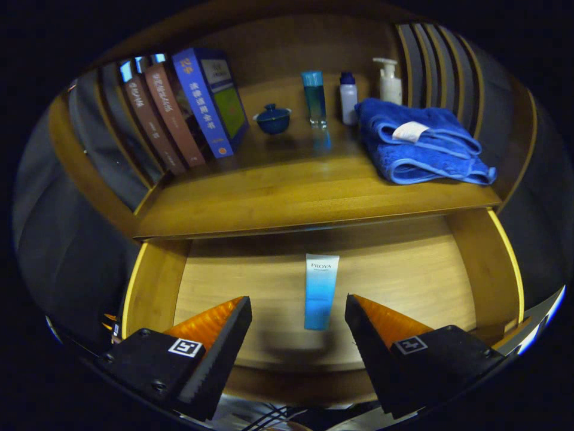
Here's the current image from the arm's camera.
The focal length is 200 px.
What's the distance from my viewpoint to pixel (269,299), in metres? It's roughly 0.255 meters from the lens.
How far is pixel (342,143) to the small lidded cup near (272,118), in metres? Somewhere around 0.140 meters.
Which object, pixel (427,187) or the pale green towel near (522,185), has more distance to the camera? I don't see the pale green towel anywhere in the frame.
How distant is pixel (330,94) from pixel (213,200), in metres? Roughly 0.398 meters.
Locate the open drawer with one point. (420,281)
